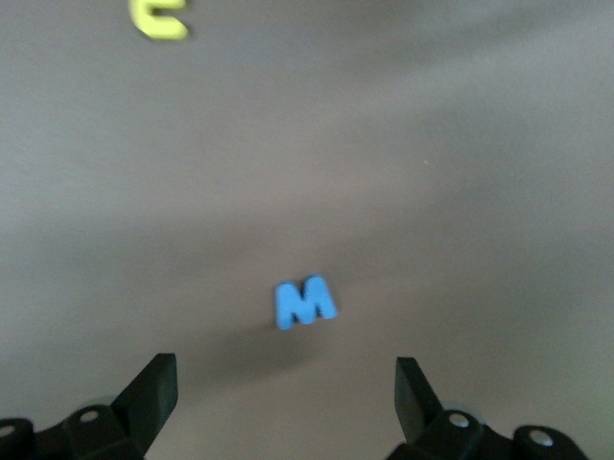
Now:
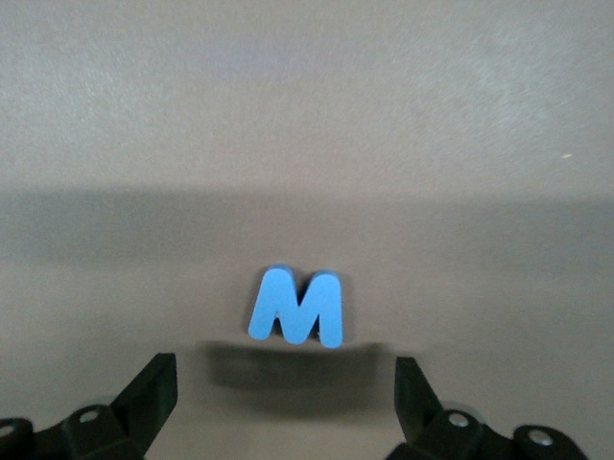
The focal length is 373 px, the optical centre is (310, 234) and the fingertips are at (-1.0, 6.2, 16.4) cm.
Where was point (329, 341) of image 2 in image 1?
[328, 315]
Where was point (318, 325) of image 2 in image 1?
[319, 308]
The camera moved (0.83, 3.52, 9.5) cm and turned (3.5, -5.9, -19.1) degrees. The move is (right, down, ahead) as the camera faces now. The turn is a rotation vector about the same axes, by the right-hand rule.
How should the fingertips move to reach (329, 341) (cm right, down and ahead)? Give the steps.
In image 1: (328, 315)
Lens distortion: small
With the camera's turn undone = (328, 315) rotated by (-3.5, 5.9, 19.1) degrees = (335, 347)
Shift in x = 335 - 329 = 6 px, too small to triangulate
Depth by eye ~ 14.5 cm
Right of the camera = (x - centre x) * depth / focal length = (329 - 310) * 14.5 / 373 = 0.7 cm
Down from the camera = (y - centre y) * depth / focal length = (341 - 234) * 14.5 / 373 = 4.2 cm
From the fingertips = (right, down, depth) - fingertips = (0.7, 4.2, 14.5) - (-1.0, 6.2, 16.4) = (1.7, -2.0, -1.9) cm
Between the fingers? no
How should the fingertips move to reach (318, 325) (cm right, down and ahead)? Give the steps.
In image 1: (319, 308)
Lens distortion: small, but there's too little parallax to triangulate reliably
Depth by eye ~ 15.1 cm
Right of the camera = (x - centre x) * depth / focal length = (318 - 310) * 15.1 / 373 = 0.3 cm
Down from the camera = (y - centre y) * depth / focal length = (325 - 234) * 15.1 / 373 = 3.7 cm
From the fingertips = (right, down, depth) - fingertips = (0.3, 3.7, 15.1) - (-1.0, 6.2, 16.4) = (1.3, -2.5, -1.3) cm
Between the fingers? no
